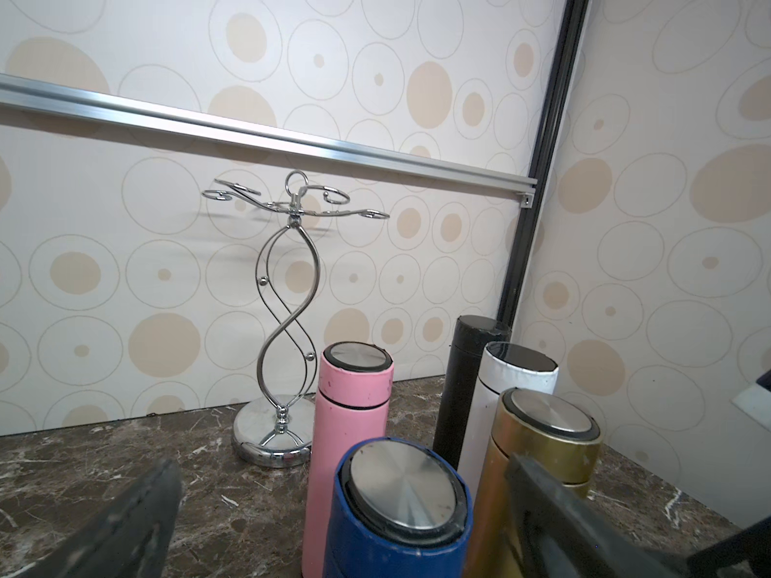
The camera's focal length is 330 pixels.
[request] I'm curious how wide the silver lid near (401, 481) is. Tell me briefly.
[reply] 4.9 centimeters wide.
